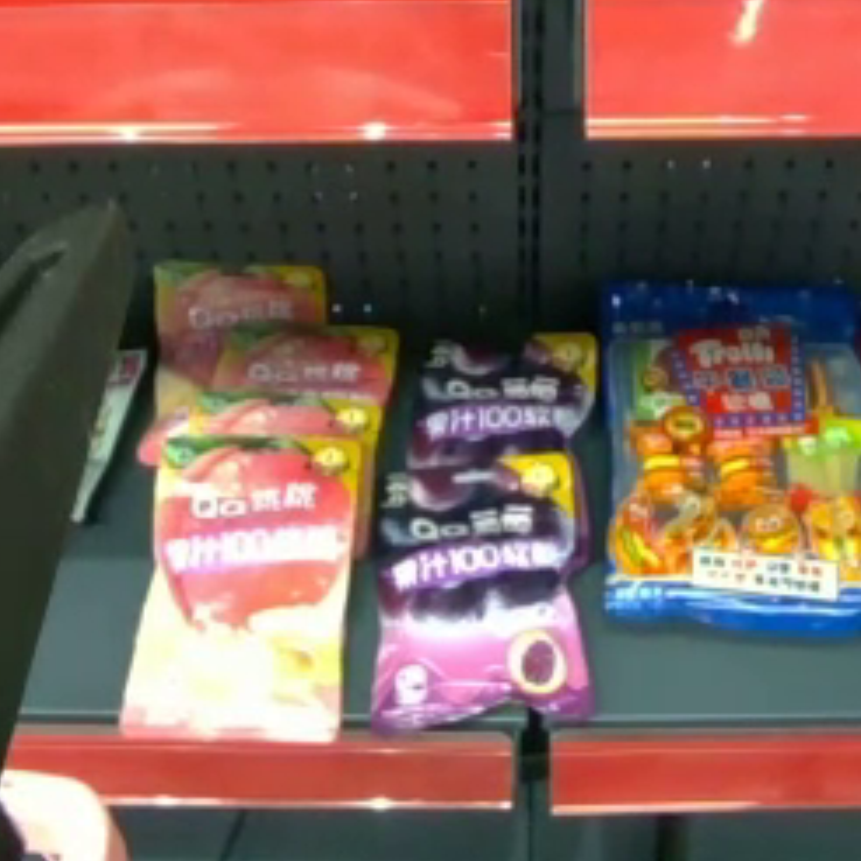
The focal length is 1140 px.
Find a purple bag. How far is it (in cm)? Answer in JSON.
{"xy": [484, 579], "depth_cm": 60.4}
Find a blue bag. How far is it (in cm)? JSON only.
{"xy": [747, 460], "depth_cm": 63.9}
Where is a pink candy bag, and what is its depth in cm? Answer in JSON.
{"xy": [246, 579], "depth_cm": 59.7}
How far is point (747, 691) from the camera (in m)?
0.57
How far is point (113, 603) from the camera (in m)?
0.62
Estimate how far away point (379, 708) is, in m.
0.56
